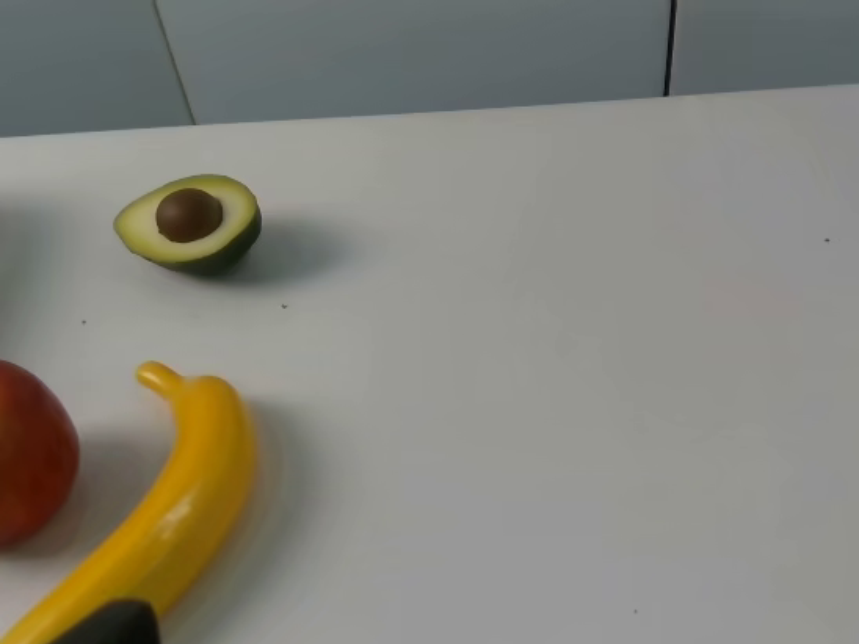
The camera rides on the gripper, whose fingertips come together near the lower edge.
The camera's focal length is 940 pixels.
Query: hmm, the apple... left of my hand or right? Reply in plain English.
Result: To bring the tool in line with the apple, nudge it left.
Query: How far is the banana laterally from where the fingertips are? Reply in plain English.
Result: The arm's lateral step to align the jaws with the banana is 14.4 cm left.
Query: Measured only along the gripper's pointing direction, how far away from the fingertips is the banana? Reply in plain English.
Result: To be level with the banana, the gripper must still advance 26.2 cm.
